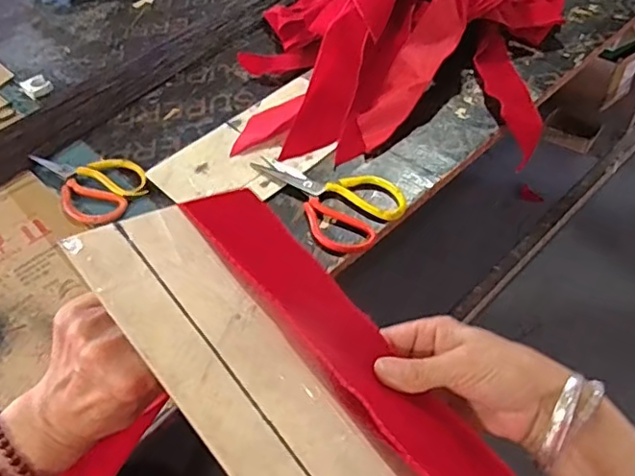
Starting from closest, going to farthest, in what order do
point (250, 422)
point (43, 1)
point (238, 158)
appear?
1. point (250, 422)
2. point (238, 158)
3. point (43, 1)

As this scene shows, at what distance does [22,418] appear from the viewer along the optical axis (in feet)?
1.104

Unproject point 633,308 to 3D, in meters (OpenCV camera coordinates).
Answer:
(0.663, 0.148, 1.201)

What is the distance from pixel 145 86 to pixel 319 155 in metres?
0.317

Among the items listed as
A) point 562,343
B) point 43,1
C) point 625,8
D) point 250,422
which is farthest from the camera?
point 562,343

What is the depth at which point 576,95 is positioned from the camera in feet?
5.785

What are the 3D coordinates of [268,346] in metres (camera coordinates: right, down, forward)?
(-0.028, 0.062, 0.328)

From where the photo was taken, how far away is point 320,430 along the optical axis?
307 millimetres

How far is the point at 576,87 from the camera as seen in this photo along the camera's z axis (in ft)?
5.722

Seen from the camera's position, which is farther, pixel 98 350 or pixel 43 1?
pixel 43 1

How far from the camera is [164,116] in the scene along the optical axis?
32.60 inches

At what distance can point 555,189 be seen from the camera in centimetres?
161.4

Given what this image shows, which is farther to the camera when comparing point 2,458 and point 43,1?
point 43,1

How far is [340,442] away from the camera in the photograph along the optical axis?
30.9 centimetres

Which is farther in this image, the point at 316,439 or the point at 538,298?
the point at 538,298

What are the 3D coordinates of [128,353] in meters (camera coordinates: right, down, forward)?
(-0.100, 0.061, 0.303)

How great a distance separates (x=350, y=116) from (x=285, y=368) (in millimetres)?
492

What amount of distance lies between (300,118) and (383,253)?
0.820 m

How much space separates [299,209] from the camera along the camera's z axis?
0.675 metres

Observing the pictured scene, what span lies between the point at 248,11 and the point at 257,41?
0.272 feet

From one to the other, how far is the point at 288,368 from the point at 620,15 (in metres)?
0.846

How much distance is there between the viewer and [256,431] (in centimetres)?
28.7
